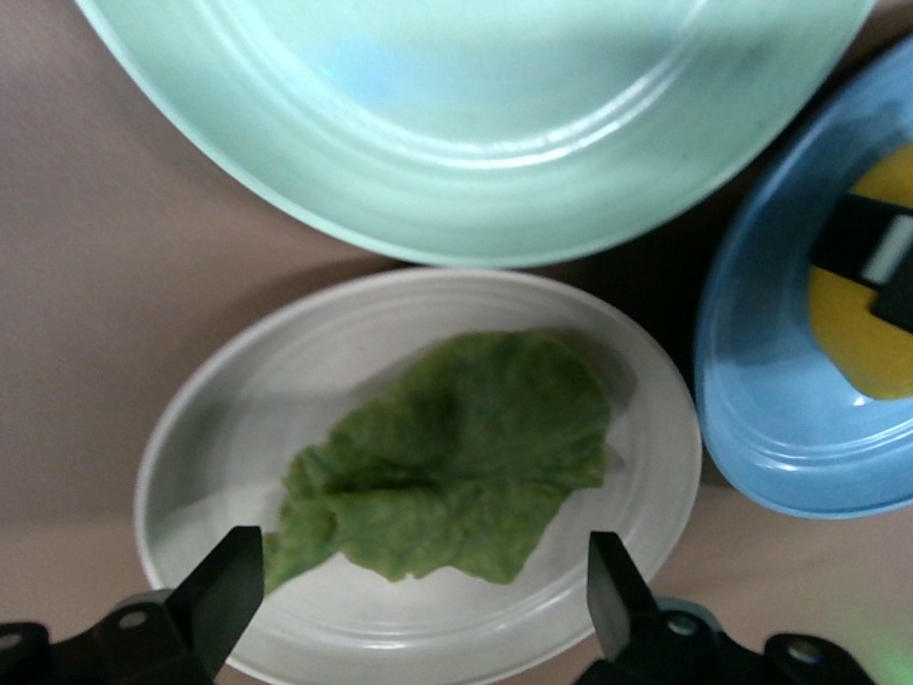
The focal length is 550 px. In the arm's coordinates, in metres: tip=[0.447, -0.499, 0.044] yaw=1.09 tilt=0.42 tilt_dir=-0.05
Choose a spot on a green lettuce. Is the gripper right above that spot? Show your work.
Green lettuce: pixel (451, 471)
Where the gripper would land: (412, 481)
Error right in the image ≈ 0.015 m
Error up in the image ≈ 0.000 m
Image right, in the arm's axes = (cos(yaw), sin(yaw)) = (cos(1.09), sin(1.09)) = (0.462, 0.887)
Image up, in the arm's axes = (-sin(yaw), cos(yaw)) = (-0.887, 0.462)
Move = error right · image right + error up · image up = 0.015 · (0.462, 0.887) + 0.000 · (-0.887, 0.462) = (0.007, 0.013) m
Target = tip + move = (0.447, -0.499) + (0.007, 0.013) = (0.454, -0.486) m
Length of the move = √(0.007² + 0.013²) = 0.015 m
Lined up (within 0.02 m)? 0.015 < 0.02, so yes
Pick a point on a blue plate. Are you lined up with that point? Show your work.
Blue plate: pixel (813, 448)
Where the gripper would land: (412, 481)
Error right in the image ≈ 0.175 m
Error up in the image ≈ -0.019 m, ignoring height (the point only appears above the landing spot because of the viewpoint)
Image right, in the arm's axes = (cos(yaw), sin(yaw)) = (cos(1.09), sin(1.09)) = (0.462, 0.887)
Image up, in the arm's axes = (-sin(yaw), cos(yaw)) = (-0.887, 0.462)
Move = error right · image right + error up · image up = 0.175 · (0.462, 0.887) + (-0.019) · (-0.887, 0.462) = (0.098, 0.146) m
Target = tip + move = (0.447, -0.499) + (0.098, 0.146) = (0.545, -0.353) m
Length of the move = √(0.098² + 0.146²) = 0.176 m
Lined up (within 0.02 m)? 0.176 ≥ 0.02, so no
